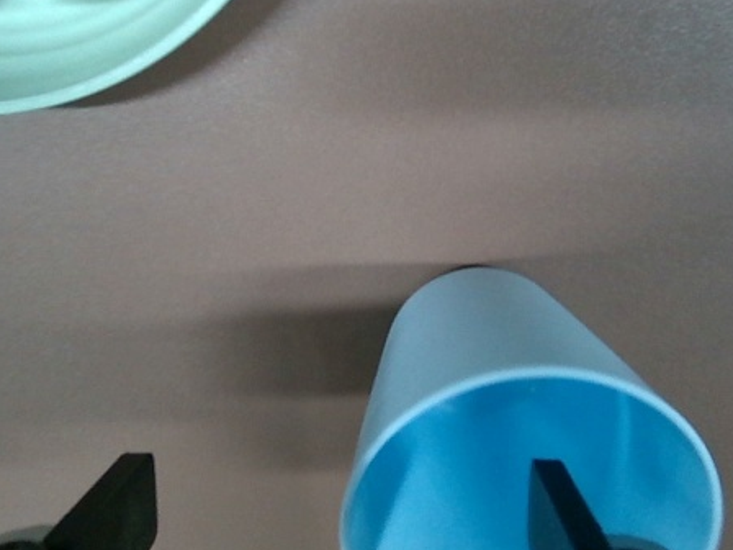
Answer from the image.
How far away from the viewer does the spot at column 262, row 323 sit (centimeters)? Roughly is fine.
21 centimeters
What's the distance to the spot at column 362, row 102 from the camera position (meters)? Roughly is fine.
0.18 meters
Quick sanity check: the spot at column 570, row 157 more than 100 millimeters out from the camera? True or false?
true
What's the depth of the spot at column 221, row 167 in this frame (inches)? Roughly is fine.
7 inches
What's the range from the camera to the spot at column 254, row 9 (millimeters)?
173 millimeters
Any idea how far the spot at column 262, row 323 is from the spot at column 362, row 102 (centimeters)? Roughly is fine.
8 centimeters
